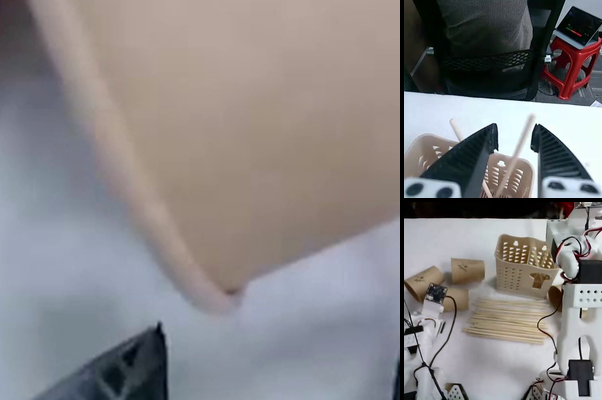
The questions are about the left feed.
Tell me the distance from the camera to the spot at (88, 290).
I'd estimate 143mm.
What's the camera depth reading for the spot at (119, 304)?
It's 141mm away.
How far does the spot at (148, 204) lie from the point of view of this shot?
Around 73mm.
